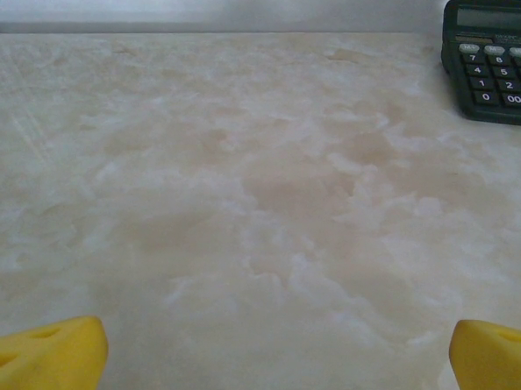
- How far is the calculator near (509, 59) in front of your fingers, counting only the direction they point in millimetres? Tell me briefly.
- Close to 256 millimetres.
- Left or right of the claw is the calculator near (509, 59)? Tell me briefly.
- Right, as far as I can tell.
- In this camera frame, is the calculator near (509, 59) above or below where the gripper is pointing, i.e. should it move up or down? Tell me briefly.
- Up from the camera's view.
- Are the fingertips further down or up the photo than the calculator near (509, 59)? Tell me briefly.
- In the photo, the fingertips appear further down.
